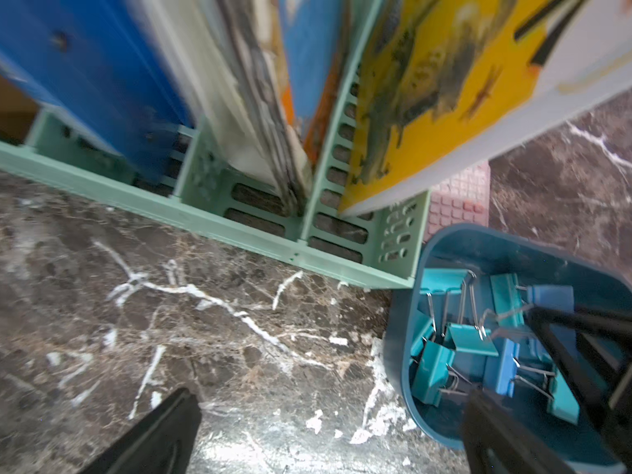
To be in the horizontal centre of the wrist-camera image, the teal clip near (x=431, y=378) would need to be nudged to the left.
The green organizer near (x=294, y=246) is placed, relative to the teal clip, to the left in this shot.
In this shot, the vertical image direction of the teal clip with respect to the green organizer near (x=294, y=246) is down.
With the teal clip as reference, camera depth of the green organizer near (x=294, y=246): closer.
